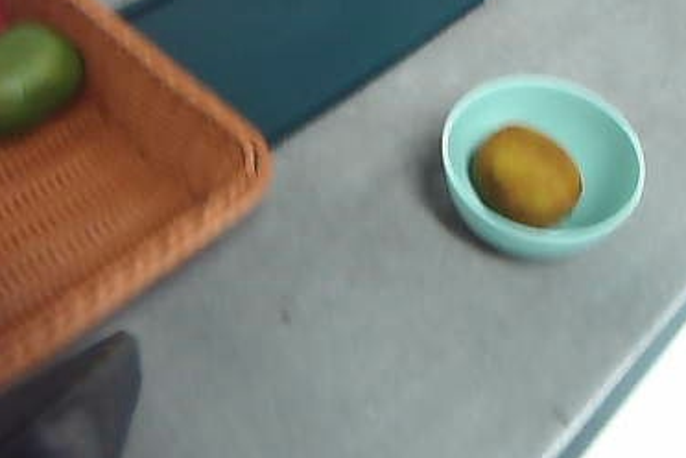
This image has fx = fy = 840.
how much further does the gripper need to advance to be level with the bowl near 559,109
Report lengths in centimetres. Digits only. 40.5
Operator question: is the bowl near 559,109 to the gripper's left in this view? nope
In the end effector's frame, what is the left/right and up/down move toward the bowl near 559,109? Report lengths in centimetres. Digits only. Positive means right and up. 6.7, -9.3
